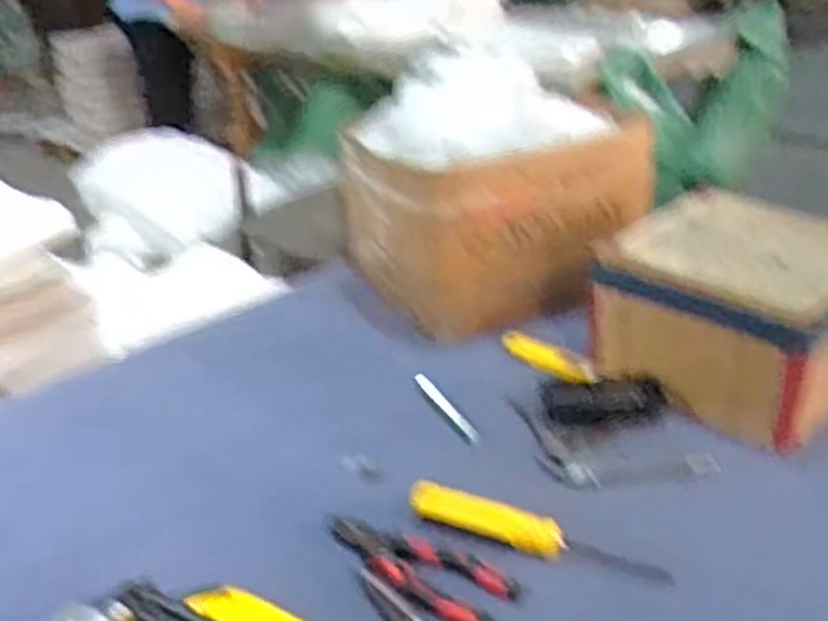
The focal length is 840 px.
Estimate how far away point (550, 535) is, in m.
0.61
